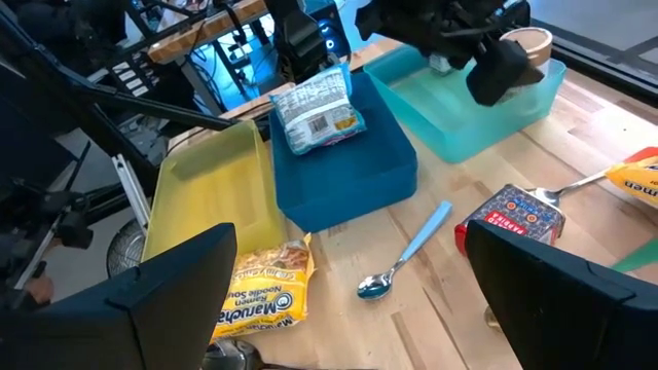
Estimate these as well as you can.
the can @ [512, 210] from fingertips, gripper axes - Right 17.5 cm, then down 8.8 cm, then forward 20.9 cm.
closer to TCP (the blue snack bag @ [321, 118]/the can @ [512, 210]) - The can.
